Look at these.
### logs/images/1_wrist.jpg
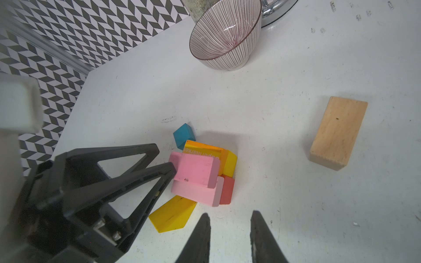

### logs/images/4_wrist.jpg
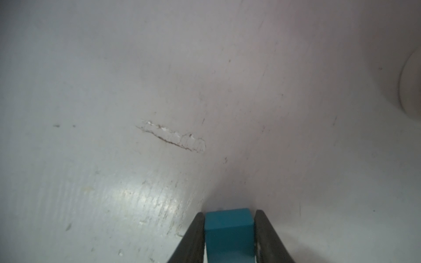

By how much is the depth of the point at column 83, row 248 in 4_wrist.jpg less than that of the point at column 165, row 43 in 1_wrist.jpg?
29.3 cm
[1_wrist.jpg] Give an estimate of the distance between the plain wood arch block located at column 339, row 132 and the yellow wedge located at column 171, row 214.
20.2 cm
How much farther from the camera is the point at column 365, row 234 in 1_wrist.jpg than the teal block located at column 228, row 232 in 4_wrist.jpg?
4.7 cm
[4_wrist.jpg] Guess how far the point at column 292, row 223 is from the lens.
9.9 cm
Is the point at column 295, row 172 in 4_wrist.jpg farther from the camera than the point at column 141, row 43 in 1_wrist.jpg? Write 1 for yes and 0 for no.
0
